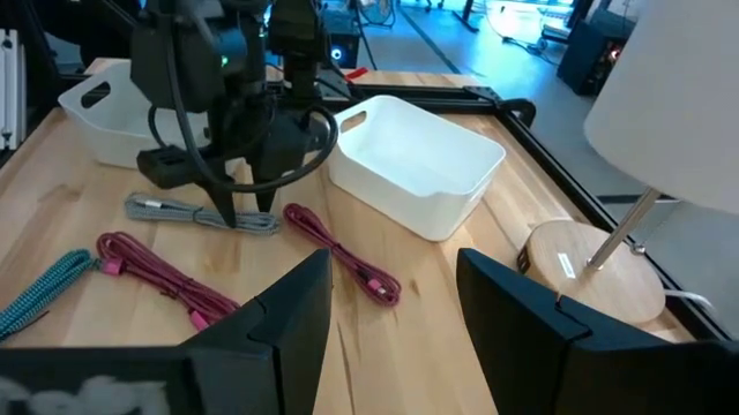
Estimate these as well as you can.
[request] quick check: the white bin at pixel column 411, row 161 left or right of the tool tip
[reply] right
[request] How far is the white bin at pixel column 411, row 161 in front of your fingers, counting only the gripper's forward direction in inches?
[reply] 17.0
